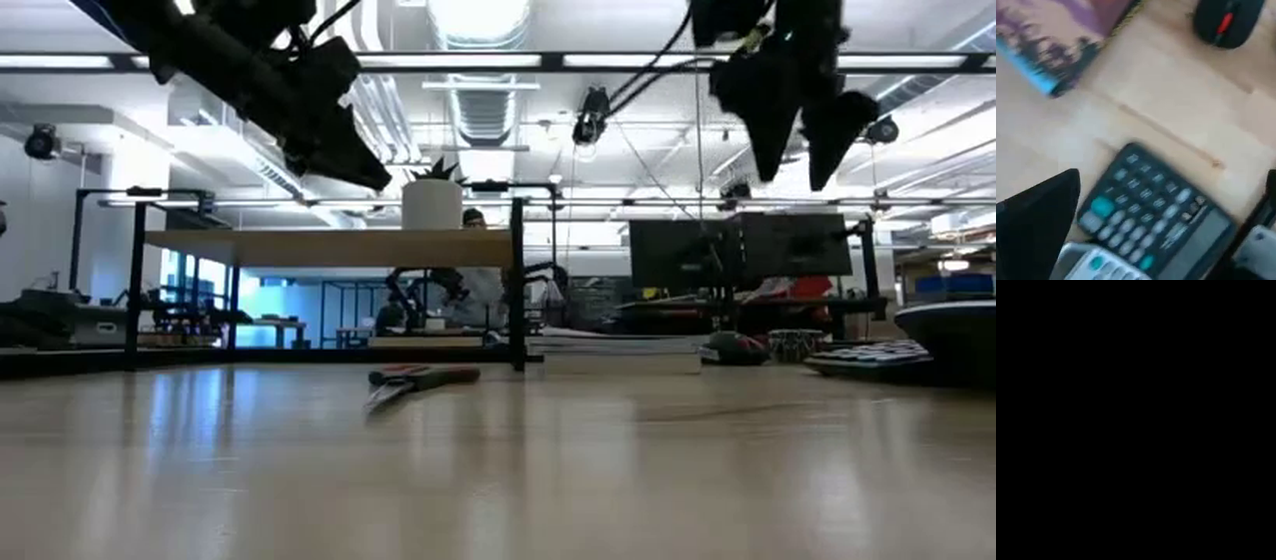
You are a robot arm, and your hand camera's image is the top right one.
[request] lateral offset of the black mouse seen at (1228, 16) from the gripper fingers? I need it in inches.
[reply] 2.2 in to the right, roughly.
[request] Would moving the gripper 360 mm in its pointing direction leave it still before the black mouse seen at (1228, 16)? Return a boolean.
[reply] false
